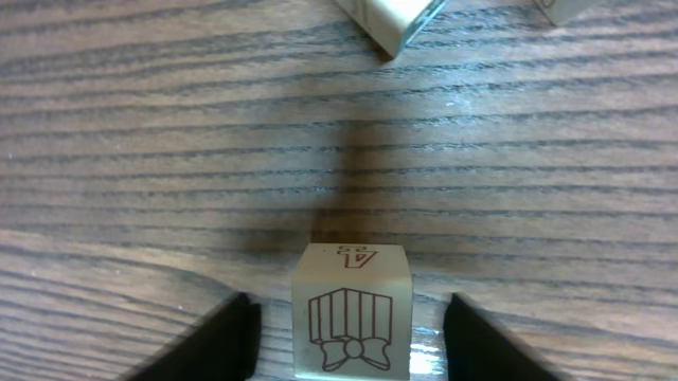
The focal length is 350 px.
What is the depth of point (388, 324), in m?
0.08
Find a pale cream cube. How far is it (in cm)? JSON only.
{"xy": [350, 328], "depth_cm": 8.5}
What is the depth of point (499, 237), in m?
0.11
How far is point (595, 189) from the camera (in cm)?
10.4
